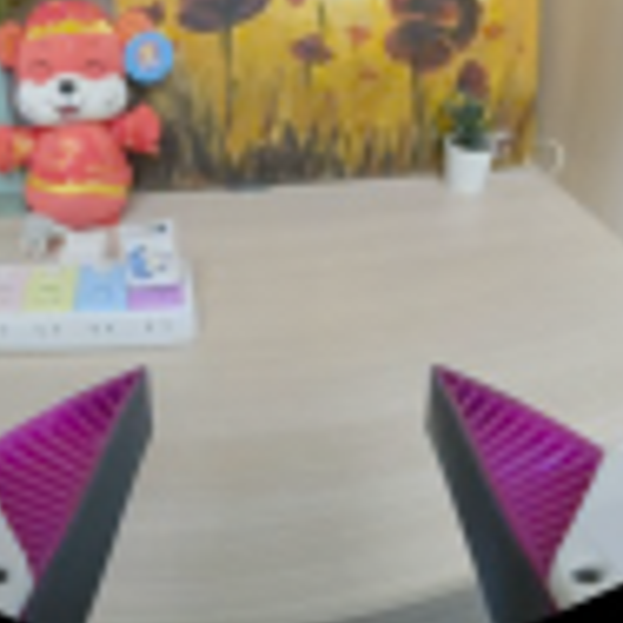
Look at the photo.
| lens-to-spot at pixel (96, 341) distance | 42.9 centimeters |
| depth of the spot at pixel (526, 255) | 55.5 centimeters |
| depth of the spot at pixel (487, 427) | 13.0 centimeters |
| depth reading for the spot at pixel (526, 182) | 67.4 centimeters |
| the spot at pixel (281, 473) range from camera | 36.6 centimeters |
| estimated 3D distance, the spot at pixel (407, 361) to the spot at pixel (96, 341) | 23.8 centimeters |
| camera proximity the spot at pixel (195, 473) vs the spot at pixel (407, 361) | the spot at pixel (195, 473) |
